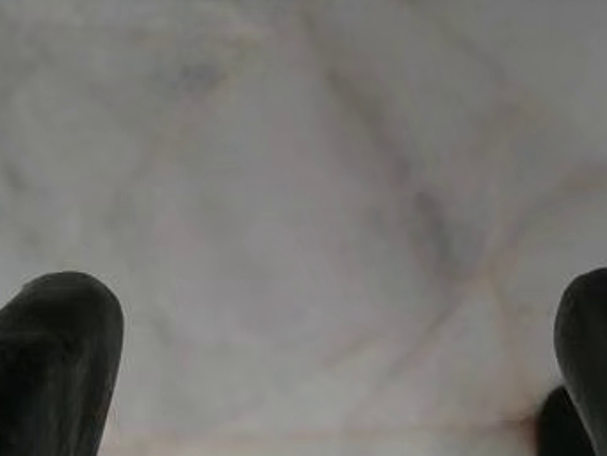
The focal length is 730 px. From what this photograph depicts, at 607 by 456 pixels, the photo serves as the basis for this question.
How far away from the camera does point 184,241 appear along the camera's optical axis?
70.3 cm

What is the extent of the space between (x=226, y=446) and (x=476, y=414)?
9.27 inches

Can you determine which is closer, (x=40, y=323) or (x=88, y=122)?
(x=40, y=323)

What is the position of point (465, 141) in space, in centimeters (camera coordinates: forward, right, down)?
(67.3, 14.9, -8.0)

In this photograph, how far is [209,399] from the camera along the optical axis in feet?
2.237

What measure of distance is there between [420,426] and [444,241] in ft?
0.563

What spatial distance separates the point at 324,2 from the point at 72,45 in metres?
0.262

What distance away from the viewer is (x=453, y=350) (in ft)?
2.148

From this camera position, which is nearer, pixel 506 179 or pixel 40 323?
pixel 40 323

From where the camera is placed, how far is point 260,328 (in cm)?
68.2

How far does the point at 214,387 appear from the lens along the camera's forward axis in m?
0.683

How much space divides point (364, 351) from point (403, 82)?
0.255 meters

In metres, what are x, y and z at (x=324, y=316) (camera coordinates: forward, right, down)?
(0.674, 0.019, 0.083)

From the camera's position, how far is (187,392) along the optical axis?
686mm

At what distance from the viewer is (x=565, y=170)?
658 mm

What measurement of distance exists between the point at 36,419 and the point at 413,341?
61.1cm

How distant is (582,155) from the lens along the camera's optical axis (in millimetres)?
658

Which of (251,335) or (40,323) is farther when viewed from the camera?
(251,335)

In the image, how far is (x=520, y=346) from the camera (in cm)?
64.7

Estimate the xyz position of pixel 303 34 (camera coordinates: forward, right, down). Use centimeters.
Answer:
(70.6, -0.1, -18.7)

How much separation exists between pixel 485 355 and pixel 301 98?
0.297 m
